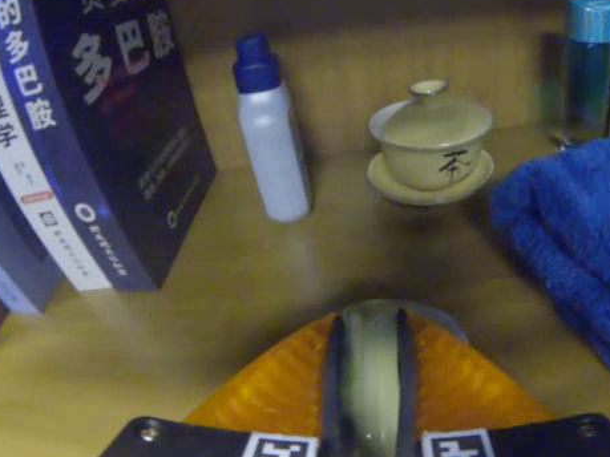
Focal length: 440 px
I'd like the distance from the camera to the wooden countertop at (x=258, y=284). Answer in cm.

25.6 cm

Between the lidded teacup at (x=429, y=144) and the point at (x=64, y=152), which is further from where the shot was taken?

the lidded teacup at (x=429, y=144)

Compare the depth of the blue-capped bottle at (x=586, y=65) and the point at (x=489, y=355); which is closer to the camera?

the point at (x=489, y=355)

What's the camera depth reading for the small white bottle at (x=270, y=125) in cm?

24.9 cm

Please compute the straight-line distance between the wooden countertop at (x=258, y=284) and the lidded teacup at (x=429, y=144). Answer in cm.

13.8 cm

